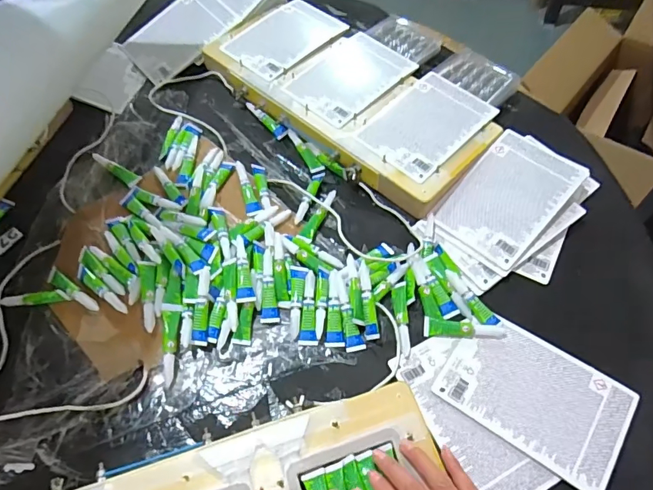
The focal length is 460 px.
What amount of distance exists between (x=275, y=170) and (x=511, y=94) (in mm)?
357

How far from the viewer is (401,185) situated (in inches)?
21.93

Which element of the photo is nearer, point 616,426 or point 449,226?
point 616,426

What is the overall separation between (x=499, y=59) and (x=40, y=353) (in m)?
2.260

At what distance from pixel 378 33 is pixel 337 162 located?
0.941 feet

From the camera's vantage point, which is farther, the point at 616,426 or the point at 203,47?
the point at 203,47

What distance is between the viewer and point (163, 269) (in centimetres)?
51.6

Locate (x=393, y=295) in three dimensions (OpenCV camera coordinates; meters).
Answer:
(0.074, 0.056, 0.510)

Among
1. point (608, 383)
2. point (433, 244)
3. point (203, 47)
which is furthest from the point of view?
point (203, 47)

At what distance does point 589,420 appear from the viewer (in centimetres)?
43.2

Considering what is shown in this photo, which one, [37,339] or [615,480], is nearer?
[615,480]

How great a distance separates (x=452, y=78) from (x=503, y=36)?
68.95 inches

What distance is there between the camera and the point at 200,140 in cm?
63.8

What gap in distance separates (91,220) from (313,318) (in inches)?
12.06

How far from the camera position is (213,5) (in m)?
0.739

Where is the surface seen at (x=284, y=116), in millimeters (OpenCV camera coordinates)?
(-57, -177, 640)

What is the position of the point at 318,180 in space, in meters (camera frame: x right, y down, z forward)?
(-0.011, -0.083, 0.598)

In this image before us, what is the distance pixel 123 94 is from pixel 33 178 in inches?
6.97

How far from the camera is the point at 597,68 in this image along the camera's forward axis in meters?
1.254

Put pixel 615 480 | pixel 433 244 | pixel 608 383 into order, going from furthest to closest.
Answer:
pixel 433 244
pixel 608 383
pixel 615 480

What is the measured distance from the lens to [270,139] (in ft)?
2.123

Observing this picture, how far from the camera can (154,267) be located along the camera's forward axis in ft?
1.695

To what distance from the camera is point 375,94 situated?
630 mm
